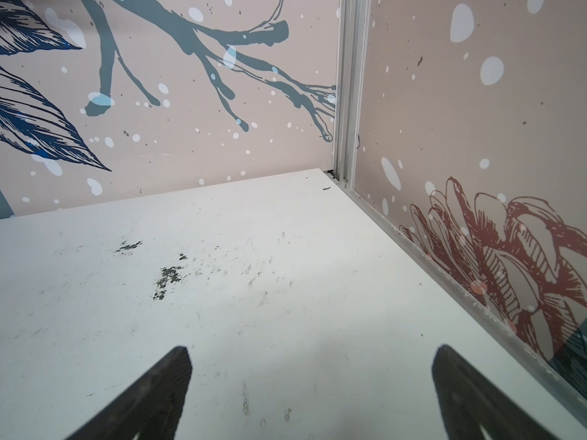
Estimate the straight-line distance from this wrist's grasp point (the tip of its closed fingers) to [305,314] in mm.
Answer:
151

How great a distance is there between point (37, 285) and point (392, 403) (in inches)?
14.81

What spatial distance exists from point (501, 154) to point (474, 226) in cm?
8.4

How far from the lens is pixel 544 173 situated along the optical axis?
20.1cm

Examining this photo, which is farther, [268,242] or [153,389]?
[268,242]

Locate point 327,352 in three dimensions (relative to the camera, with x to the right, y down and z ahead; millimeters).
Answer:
(29, 105, 209)

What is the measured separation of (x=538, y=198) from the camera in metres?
0.209

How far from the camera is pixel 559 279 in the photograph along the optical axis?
208mm

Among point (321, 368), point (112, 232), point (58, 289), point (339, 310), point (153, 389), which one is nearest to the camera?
point (153, 389)

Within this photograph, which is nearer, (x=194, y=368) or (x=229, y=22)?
(x=194, y=368)

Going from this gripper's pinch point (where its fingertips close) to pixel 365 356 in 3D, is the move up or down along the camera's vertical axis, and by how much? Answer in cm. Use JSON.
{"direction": "down", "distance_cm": 5.7}

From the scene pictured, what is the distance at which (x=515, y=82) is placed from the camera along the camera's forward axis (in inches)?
8.10

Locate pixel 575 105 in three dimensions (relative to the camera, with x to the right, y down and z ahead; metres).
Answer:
(0.215, -0.081, 0.171)

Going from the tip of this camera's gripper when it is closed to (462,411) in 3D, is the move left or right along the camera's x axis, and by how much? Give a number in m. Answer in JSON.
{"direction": "right", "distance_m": 0.047}

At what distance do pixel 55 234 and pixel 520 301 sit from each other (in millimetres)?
592

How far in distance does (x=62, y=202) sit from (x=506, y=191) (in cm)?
62.8

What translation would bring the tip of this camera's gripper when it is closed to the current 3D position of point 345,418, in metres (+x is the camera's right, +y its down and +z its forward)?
(0.029, 0.081, 0.077)

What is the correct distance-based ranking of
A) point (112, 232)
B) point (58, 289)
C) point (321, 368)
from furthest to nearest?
point (112, 232), point (58, 289), point (321, 368)

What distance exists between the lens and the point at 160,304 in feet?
0.867

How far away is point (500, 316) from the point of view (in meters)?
0.274

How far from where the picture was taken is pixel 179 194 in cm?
45.6

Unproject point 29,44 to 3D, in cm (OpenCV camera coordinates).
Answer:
(-34.3, -21.4, 34.6)

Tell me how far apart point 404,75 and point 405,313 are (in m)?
0.297

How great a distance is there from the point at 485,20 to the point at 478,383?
0.295m

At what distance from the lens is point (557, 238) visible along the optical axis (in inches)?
7.96

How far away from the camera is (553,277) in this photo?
21.3 centimetres

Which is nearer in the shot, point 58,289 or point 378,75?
point 58,289
